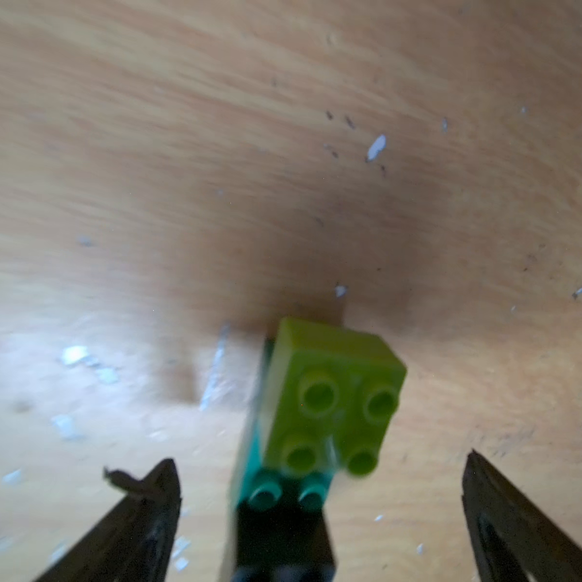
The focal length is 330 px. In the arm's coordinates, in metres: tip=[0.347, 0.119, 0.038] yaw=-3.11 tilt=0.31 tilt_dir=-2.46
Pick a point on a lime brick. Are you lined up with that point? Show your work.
Lime brick: pixel (333, 398)
Spot straight below the gripper: (296, 410)
Offset right in the picture ~ 0.000 m
Offset up in the picture ~ 0.032 m
Picture right, in the arm's axes = (cos(yaw), sin(yaw)) = (cos(-3.11), sin(-3.11)) = (-1.000, -0.032)
Picture up, in the arm's axes = (-sin(yaw), cos(yaw)) = (0.032, -1.000)
Move = offset right * picture right + offset up * picture up = 0.000 * (-1.000, -0.032) + 0.032 * (0.032, -1.000) = (0.001, -0.032) m
New position = tip + move = (0.347, 0.119) + (0.001, -0.032) = (0.348, 0.087) m
Length of the move = sqrt(0.001**2 + (-0.032)**2) = 0.032 m
Lined up (within 0.02 m)? 0.032 >= 0.02, so no
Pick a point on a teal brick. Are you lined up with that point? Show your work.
Teal brick: pixel (265, 492)
Spot straight below the gripper: (296, 410)
Offset right in the picture ~ -0.014 m
Offset up in the picture ~ -0.012 m
Picture right, in the arm's axes = (cos(yaw), sin(yaw)) = (cos(-3.11), sin(-3.11)) = (-1.000, -0.032)
Picture up, in the arm's axes = (-sin(yaw), cos(yaw)) = (0.032, -1.000)
Move = offset right * picture right + offset up * picture up = -0.014 * (-1.000, -0.032) + (-0.012) * (0.032, -1.000) = (0.014, 0.012) m
New position = tip + move = (0.347, 0.119) + (0.014, 0.012) = (0.361, 0.131) m
Length of the move = sqrt(0.014**2 + 0.012**2) = 0.018 m
Lined up (within 0.02 m)? 0.018 < 0.02, so yes
